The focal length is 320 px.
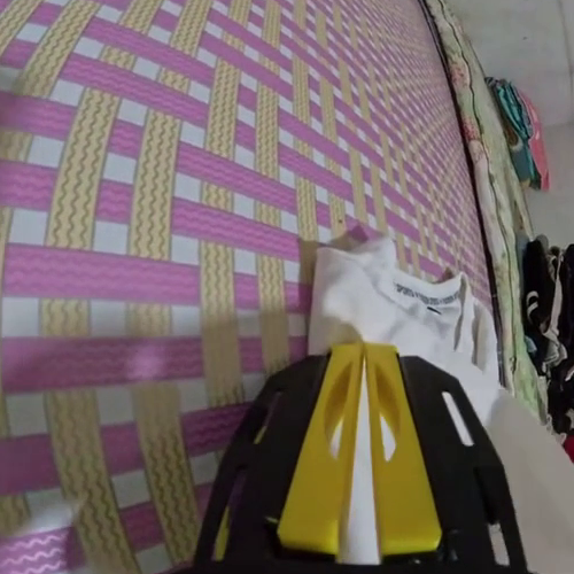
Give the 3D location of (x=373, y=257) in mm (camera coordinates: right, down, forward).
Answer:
(55, -20, 206)

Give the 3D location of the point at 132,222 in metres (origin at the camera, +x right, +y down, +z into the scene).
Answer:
(-0.059, -0.026, 0.119)

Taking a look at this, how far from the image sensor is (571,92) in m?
1.302

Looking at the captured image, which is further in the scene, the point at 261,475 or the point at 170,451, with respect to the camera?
the point at 170,451

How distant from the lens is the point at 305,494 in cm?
6.4

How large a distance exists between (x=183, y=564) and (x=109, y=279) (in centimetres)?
10.6

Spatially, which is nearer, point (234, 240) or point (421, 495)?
point (421, 495)

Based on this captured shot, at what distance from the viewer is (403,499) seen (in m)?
0.058

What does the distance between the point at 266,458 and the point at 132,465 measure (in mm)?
56

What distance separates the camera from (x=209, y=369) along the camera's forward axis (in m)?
0.128

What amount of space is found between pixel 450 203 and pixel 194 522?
0.503m

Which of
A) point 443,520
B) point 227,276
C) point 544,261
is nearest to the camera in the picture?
point 443,520

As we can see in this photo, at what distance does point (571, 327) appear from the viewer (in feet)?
1.797

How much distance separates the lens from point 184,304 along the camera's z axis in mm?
128

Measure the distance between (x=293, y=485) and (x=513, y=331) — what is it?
708mm

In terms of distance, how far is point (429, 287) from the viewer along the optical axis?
303 millimetres

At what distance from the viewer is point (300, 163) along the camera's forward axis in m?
0.198

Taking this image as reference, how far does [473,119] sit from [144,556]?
932mm

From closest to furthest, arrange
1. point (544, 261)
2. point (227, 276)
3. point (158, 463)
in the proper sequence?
point (158, 463) < point (227, 276) < point (544, 261)

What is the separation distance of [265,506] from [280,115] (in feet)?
0.666

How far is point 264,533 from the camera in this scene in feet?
0.187

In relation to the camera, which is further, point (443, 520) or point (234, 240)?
point (234, 240)

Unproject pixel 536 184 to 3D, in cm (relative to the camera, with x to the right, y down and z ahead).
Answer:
(159.7, -78.0, 169.5)
